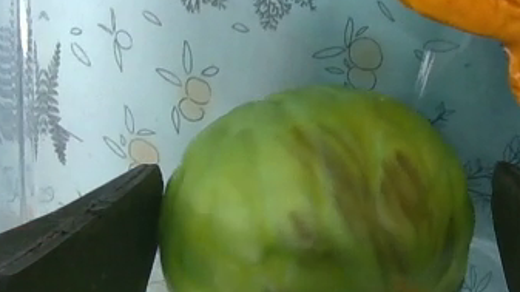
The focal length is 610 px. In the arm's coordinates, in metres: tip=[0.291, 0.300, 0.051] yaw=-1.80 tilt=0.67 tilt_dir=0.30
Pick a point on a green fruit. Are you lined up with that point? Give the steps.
Green fruit: at (317, 218)
Spot straight below the gripper: (326, 179)
Offset right in the picture: about 0.011 m
Offset up in the picture: about 0.008 m (as if seen from straight overhead; perspective puts the point's pixel below the landing spot)
Picture right, in the arm's axes = (cos(yaw), sin(yaw)) = (cos(-1.80), sin(-1.80)) = (-0.227, -0.974)
Picture up, in the arm's axes = (-sin(yaw), cos(yaw)) = (0.974, -0.227)
Move = offset right * picture right + offset up * picture up = 0.011 * (-0.227, -0.974) + 0.008 * (0.974, -0.227) = (0.005, -0.013) m
Goal = tip + move = (0.291, 0.300) + (0.005, -0.013) = (0.296, 0.287) m
Length of the move = sqrt(0.005^2 + (-0.013)^2) = 0.014 m
Lined up (within 0.02 m)? 0.014 < 0.02, so yes
